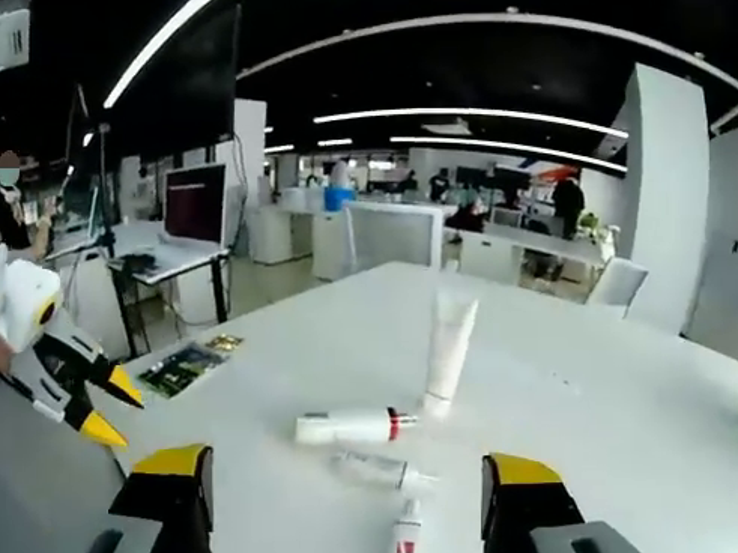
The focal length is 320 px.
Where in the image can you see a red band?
[394,426]

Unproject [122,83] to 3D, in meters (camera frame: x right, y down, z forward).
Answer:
(-2.471, -2.137, 2.096)

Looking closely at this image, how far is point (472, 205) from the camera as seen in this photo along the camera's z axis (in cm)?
250.8

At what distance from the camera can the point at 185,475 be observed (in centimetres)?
7.0

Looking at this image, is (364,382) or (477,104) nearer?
(364,382)

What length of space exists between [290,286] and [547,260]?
3.288 m

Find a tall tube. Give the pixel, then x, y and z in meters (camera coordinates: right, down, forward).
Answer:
(451, 346), at (0.106, 0.087, 0.389)

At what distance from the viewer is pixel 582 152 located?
4398mm

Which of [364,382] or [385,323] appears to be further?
[385,323]

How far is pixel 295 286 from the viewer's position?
3.158 metres

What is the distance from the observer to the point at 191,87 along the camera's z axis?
2.019ft

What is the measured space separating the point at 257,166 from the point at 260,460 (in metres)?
4.829

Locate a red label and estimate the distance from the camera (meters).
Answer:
(399, 549), 0.196 meters

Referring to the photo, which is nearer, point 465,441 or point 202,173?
point 465,441

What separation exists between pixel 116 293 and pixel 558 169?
19.948ft

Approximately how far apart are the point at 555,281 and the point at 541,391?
415.8 centimetres

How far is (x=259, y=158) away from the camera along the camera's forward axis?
14.670 feet

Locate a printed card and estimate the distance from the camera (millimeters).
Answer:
[184,365], 484 millimeters

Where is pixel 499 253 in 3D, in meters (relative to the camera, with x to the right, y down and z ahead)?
(1.015, -0.196, 2.327)

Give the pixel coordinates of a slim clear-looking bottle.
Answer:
(379, 469)

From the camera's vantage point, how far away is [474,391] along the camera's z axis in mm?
480

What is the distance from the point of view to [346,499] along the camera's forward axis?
0.902 ft
